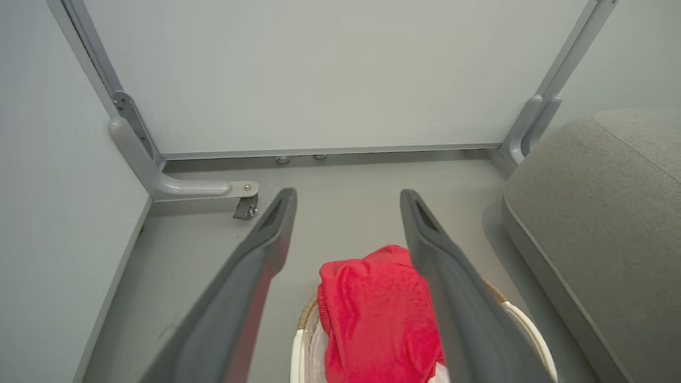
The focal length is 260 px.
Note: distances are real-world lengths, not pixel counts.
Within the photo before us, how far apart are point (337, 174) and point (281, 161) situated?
0.163m

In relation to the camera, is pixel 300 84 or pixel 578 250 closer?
pixel 578 250

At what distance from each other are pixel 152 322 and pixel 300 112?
494 mm

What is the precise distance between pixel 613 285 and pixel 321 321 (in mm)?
414

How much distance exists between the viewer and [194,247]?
1.756ft

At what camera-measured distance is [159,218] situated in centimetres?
57.5

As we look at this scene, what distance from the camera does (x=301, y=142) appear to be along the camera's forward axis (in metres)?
0.647

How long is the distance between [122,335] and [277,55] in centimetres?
56.7

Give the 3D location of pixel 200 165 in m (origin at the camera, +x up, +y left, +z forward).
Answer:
(0.046, 0.388, 0.700)

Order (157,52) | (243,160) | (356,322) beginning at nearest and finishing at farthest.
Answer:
(356,322), (157,52), (243,160)

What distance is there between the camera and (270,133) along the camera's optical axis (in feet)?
2.011

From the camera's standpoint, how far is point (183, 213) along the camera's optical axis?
58.8cm

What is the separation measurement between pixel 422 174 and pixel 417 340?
1.598ft

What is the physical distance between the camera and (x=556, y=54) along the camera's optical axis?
1.953 ft

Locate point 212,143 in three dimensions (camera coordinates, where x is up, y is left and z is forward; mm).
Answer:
(93, 306, 604)

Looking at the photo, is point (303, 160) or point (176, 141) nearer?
point (176, 141)

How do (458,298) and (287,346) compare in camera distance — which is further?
(287,346)

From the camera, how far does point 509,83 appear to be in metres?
0.630

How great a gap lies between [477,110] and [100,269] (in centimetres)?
83.9

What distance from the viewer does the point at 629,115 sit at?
396 millimetres

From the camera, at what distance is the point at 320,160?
2.483 ft

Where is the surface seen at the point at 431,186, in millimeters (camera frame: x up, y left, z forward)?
(-12, -248, 717)

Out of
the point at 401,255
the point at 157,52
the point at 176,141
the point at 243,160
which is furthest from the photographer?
the point at 243,160
